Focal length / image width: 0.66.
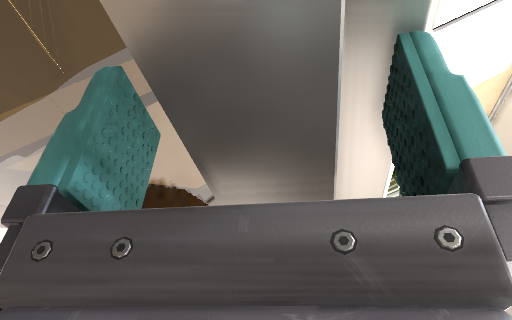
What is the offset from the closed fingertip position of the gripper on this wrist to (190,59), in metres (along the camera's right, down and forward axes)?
(-0.012, 0.009, -0.073)

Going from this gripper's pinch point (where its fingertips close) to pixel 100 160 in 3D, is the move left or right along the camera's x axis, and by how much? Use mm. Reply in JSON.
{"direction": "left", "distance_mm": 49}

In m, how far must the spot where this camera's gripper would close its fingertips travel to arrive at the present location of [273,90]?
0.072

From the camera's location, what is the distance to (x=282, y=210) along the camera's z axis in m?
0.068

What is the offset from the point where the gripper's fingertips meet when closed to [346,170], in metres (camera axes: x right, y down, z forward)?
(0.044, 0.031, 0.045)

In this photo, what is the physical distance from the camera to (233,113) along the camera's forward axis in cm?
6.6

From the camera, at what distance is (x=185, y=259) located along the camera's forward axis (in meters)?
0.065

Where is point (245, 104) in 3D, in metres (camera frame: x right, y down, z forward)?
(-0.002, -0.010, 0.063)

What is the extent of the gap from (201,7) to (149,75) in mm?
19

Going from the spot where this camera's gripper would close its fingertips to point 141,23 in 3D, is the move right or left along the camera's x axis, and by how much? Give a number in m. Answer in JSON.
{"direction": "left", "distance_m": 0.018}

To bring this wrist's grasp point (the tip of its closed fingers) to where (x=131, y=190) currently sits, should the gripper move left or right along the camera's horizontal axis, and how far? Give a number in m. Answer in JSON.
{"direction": "left", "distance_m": 0.045}

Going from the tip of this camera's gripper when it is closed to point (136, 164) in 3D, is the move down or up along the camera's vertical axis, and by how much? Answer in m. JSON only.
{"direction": "down", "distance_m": 0.027}

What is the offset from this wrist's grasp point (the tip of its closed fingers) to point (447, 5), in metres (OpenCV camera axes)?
(0.650, -0.500, 1.041)

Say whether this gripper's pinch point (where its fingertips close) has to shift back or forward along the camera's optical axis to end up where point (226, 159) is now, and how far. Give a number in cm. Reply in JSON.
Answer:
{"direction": "back", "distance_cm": 4.8}

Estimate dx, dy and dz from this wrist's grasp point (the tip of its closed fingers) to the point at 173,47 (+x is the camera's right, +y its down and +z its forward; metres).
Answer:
(-0.014, 0.008, -0.074)

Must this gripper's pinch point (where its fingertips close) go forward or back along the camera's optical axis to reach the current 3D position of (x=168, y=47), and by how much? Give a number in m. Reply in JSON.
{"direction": "back", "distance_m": 0.074}

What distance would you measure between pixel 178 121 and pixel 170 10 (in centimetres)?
2.7

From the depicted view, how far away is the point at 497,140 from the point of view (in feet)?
0.255

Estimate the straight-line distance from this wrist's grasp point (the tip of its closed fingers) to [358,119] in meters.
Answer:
0.045
